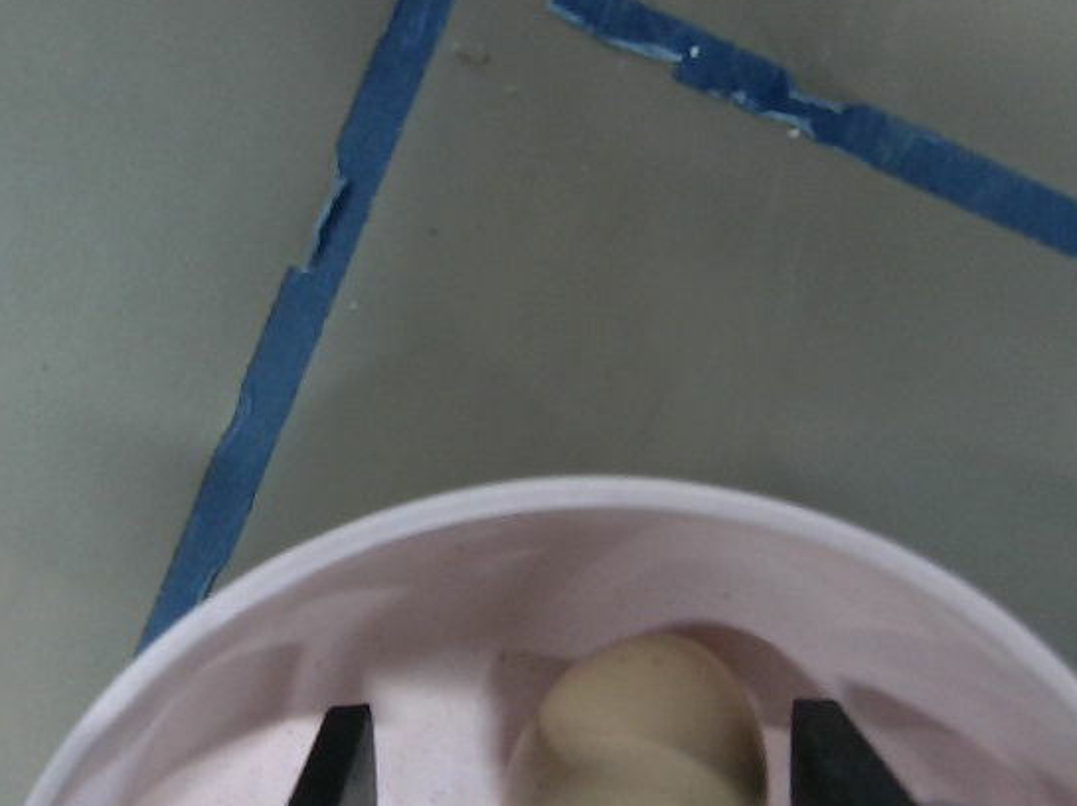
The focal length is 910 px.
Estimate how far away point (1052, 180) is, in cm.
16.7
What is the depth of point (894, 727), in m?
0.18
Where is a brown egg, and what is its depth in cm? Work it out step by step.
Position in the image: (635, 781)
Edge pixels: (512, 761), (763, 761)
Size in pixels = 763 - 512 = 251 px
Physical size ≈ 4.4 cm
Distance from the camera = focal length * physical size / size in pixels = 910 * 4.4 / 251 = 16.0 cm
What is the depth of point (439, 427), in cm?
17.2
